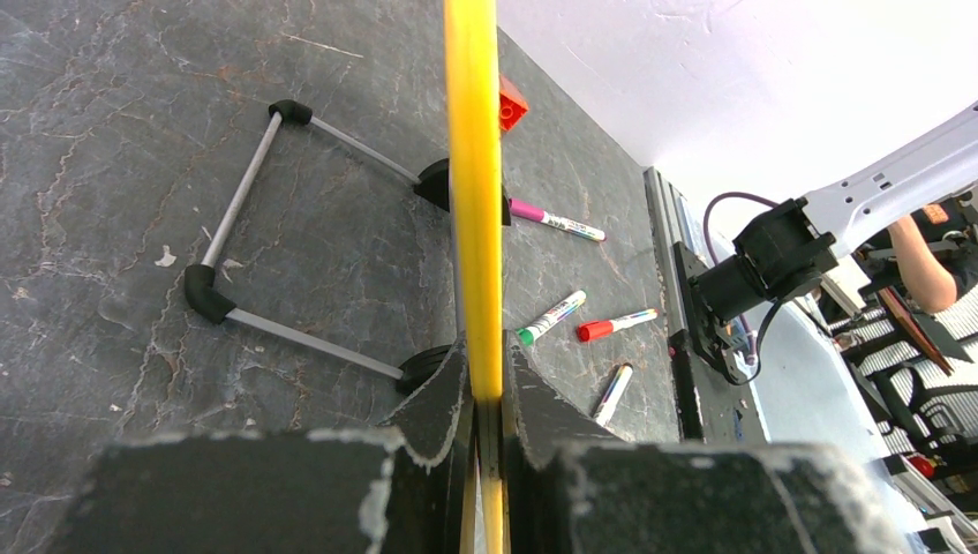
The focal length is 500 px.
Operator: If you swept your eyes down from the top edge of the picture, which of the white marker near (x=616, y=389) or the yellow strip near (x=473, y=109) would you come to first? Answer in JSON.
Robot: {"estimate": "the yellow strip"}
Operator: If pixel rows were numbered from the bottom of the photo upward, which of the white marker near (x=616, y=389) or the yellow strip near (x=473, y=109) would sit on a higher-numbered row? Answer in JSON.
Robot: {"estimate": "the yellow strip"}
